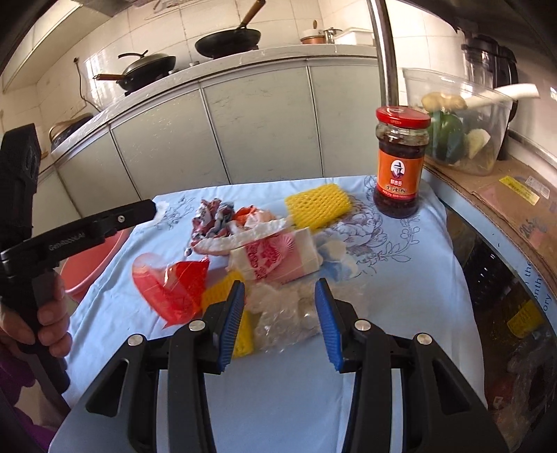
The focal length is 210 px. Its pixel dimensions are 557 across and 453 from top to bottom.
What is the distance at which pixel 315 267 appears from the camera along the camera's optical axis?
21.9 centimetres

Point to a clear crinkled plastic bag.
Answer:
[282, 317]

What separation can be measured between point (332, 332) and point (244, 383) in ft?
0.39

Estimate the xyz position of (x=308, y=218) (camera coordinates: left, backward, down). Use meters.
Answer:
(-0.036, -0.266, -0.015)

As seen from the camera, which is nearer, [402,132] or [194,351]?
[194,351]

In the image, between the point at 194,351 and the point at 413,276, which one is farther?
the point at 413,276

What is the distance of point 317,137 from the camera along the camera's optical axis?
0.81 m

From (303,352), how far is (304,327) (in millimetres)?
29

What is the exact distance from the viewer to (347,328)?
0.08m

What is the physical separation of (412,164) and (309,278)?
17.2 cm

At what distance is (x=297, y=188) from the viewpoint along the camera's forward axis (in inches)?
13.04

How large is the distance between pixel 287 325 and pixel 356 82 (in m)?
0.91

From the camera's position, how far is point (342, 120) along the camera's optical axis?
779 mm

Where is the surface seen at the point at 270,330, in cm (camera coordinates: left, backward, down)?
(0.6, -15.3, 7.7)

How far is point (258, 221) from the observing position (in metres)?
0.24

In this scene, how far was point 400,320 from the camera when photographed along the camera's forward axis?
159 millimetres

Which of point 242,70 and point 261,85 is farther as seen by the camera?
point 261,85

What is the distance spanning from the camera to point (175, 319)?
0.17 m
